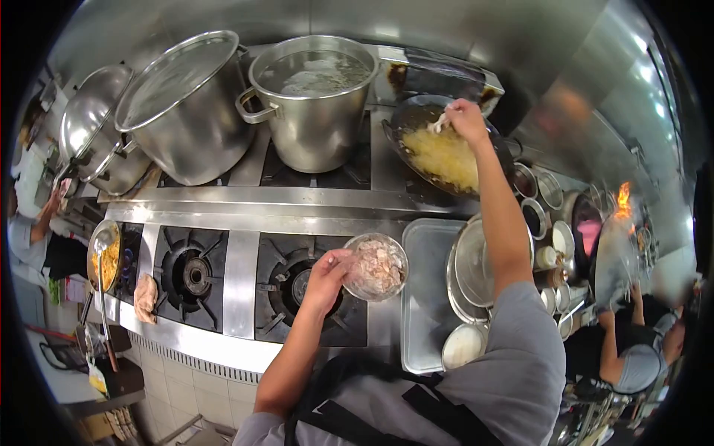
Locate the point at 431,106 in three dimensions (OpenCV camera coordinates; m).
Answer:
(0.224, -0.366, 0.651)

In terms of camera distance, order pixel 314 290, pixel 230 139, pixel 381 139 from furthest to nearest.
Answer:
pixel 381 139 > pixel 230 139 > pixel 314 290

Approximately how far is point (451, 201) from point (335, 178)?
0.343 metres

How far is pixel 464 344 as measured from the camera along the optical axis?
1.773 ft

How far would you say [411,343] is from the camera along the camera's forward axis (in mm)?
543

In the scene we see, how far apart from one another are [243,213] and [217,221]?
0.306 ft

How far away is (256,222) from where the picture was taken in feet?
1.993

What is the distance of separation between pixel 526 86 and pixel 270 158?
93.2 centimetres

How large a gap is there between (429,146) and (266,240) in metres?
0.522

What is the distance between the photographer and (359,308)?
0.578 meters

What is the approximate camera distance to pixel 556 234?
2.132 feet

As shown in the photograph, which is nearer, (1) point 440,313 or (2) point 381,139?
(1) point 440,313

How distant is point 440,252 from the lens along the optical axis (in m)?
0.629

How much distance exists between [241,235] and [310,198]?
0.771ft

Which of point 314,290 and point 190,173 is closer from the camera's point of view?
point 314,290

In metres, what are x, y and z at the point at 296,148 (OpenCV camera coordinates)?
(-0.156, -0.172, 0.514)

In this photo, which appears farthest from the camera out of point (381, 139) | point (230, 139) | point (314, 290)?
point (381, 139)

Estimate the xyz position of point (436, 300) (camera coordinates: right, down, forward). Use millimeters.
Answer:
(213, 229, 601)

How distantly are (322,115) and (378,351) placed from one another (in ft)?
1.943

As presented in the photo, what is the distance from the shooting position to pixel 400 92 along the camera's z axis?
25.85 inches

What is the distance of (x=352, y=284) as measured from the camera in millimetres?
566

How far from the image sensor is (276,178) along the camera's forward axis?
0.587 m
